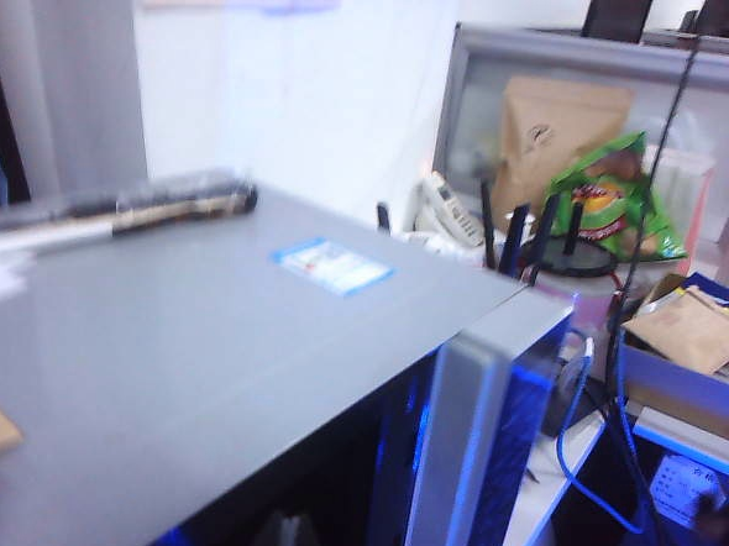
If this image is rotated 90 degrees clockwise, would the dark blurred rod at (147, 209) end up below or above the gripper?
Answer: above
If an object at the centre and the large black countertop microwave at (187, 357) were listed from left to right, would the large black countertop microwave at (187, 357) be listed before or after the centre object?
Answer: before
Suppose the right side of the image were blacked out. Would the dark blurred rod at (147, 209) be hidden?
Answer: no
